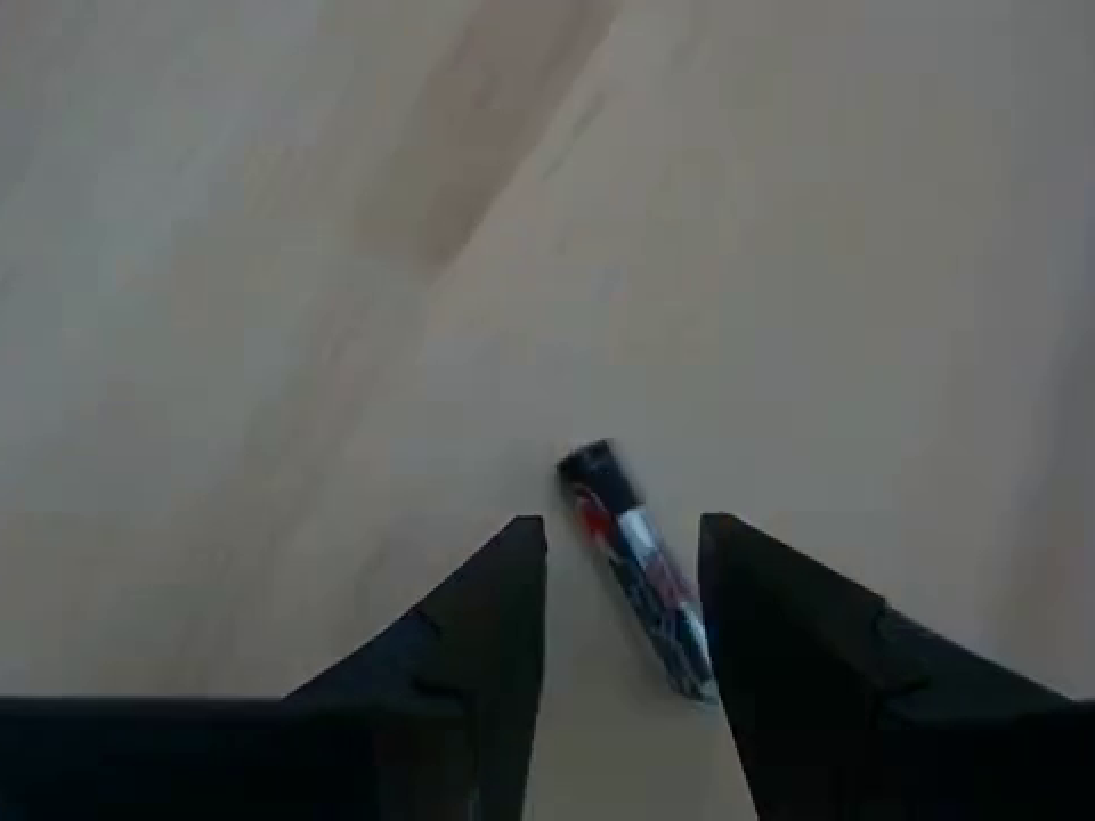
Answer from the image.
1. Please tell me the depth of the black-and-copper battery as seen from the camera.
122 mm
